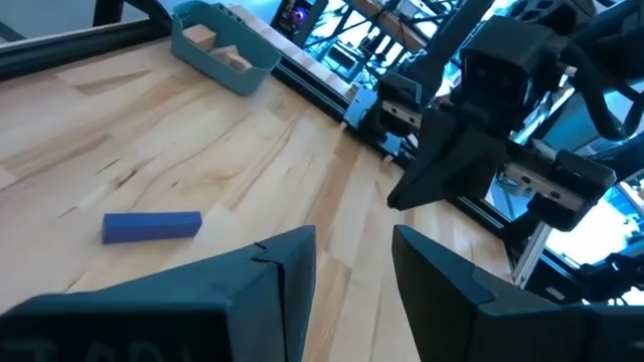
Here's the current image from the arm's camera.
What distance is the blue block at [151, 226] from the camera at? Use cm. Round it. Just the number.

28

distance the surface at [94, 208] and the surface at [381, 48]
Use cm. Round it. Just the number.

310

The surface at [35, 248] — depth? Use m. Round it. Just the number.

0.24

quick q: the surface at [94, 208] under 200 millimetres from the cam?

no

